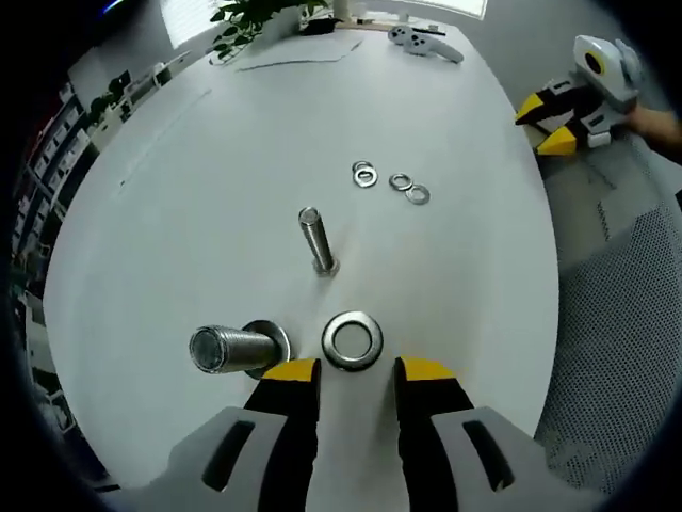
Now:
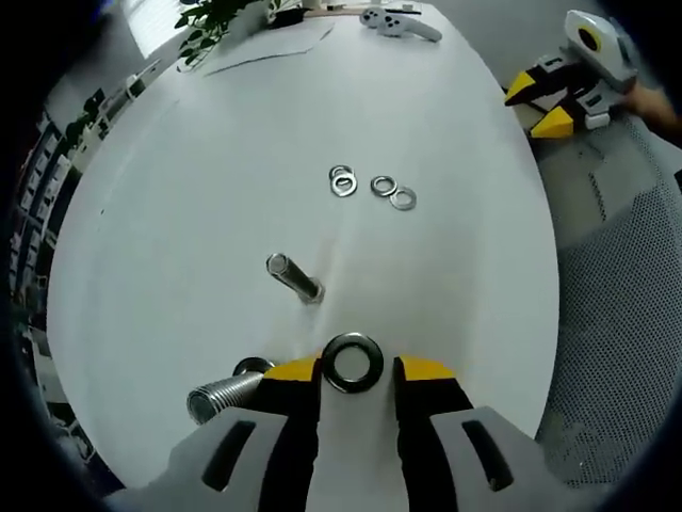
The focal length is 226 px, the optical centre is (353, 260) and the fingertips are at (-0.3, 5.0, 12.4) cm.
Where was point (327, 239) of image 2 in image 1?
[346, 224]
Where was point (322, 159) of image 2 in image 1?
[345, 155]
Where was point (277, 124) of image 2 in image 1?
[305, 121]
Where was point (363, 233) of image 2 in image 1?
[380, 220]
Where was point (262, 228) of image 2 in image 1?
[285, 207]
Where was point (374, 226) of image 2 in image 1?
[389, 217]
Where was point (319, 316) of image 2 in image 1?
[329, 291]
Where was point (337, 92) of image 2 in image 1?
[363, 99]
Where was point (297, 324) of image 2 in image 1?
[309, 296]
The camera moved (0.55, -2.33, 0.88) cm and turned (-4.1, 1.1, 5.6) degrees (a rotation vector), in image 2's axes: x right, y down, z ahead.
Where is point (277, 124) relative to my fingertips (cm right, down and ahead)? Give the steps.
Same point in image 1: (305, 121)
Lens distortion: large, but it has little effect on this depth
Corrected for the turn = (305, 121) rotated by (4.1, -1.1, -5.6) degrees = (283, 103)
Disparity in y = 103 - 124 = -21 px
Pixels from centre = 103 - 260 = -157 px
Depth = (focal length * move down - pixels from centre * move ahead) / disparity = (226 * (-2.33) - (-157) * 0.88) / (-21) = (-526.58 - (-138.16)) / (-21) = -388.42 / (-21) = 18.5 cm
Right of the camera: about -7.5 cm
Down from the camera: about -13.4 cm
From the fingertips = (right, down, depth) - fingertips = (-7.5, -13.4, 18.5) - (-0.3, 5.0, 12.4) = (-7.2, -18.4, 6.1) cm
Between the fingers? no
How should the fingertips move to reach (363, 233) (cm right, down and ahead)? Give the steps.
Same point in image 1: (380, 220)
Lens distortion: small
Corrected for the turn = (380, 220) rotated by (4.1, -1.1, -5.6) degrees = (371, 201)
Disparity in y = 201 - 233 = -32 px
Pixels from centre = 201 - 260 = -59 px
Depth = (focal length * move down - pixels from centre * move ahead) / disparity = (226 * (-2.33) - (-59) * 0.88) / (-32) = (-526.58 - (-51.92)) / (-32) = -474.66 / (-32) = 14.8 cm
Right of the camera = (x - centre x) * depth / focal length = (363 - 353) * 14.8 / 226 = 0.7 cm
Down from the camera = (y - centre y) * depth / focal length = (233 - 260) * 14.8 / 226 = -1.8 cm
From the fingertips = (right, down, depth) - fingertips = (0.7, -1.8, 14.8) - (-0.3, 5.0, 12.4) = (1.0, -6.8, 2.4) cm
Between the fingers? no
